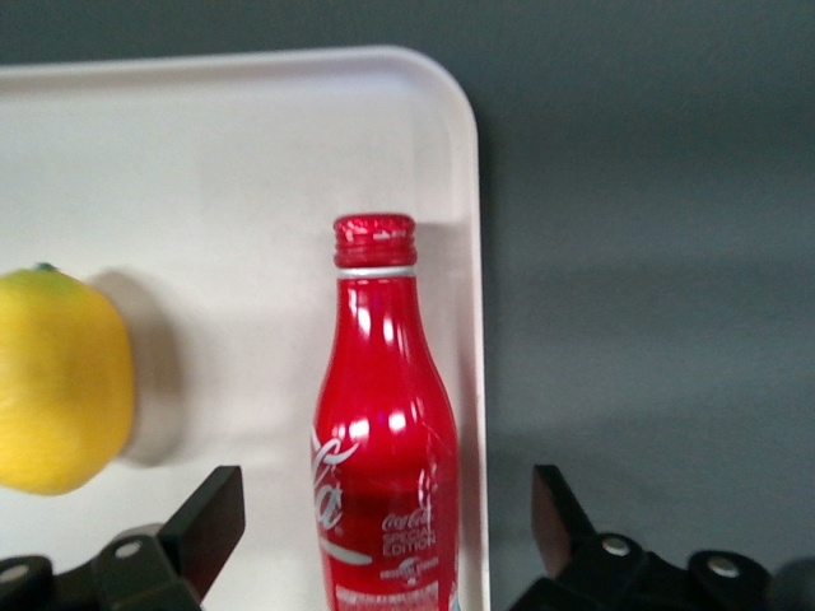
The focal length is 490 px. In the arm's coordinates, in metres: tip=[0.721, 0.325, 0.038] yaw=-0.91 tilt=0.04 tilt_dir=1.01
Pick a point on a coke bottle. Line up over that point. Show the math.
Coke bottle: pixel (383, 421)
Where the gripper would land: (383, 469)
Error right in the picture: about 0.000 m
Error up in the picture: about 0.015 m
Picture right, in the arm's axes = (cos(yaw), sin(yaw)) = (cos(-0.91), sin(-0.91)) = (0.614, -0.790)
Picture up, in the arm's axes = (-sin(yaw), cos(yaw)) = (0.790, 0.614)
Move = error right * picture right + error up * picture up = 0.000 * (0.614, -0.790) + 0.015 * (0.790, 0.614) = (0.012, 0.009) m
Target = tip + move = (0.721, 0.325) + (0.012, 0.009) = (0.733, 0.334) m
Length of the move = sqrt(0.012^2 + 0.009^2) = 0.015 m
Already lined up (within 0.02 m)? 0.015 < 0.02, so yes
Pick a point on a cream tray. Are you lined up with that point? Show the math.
Cream tray: pixel (231, 141)
Where the gripper would land: (383, 469)
Error right in the picture: about -0.062 m
Error up in the picture: about 0.116 m
Picture right, in the arm's axes = (cos(yaw), sin(yaw)) = (cos(-0.91), sin(-0.91)) = (0.614, -0.790)
Picture up, in the arm's axes = (-sin(yaw), cos(yaw)) = (0.790, 0.614)
Move = error right * picture right + error up * picture up = -0.062 * (0.614, -0.790) + 0.116 * (0.790, 0.614) = (0.054, 0.120) m
Target = tip + move = (0.721, 0.325) + (0.054, 0.120) = (0.775, 0.445) m
Length of the move = sqrt(0.054^2 + 0.120^2) = 0.132 m
Lined up (within 0.02 m)? 0.132 >= 0.02, so no
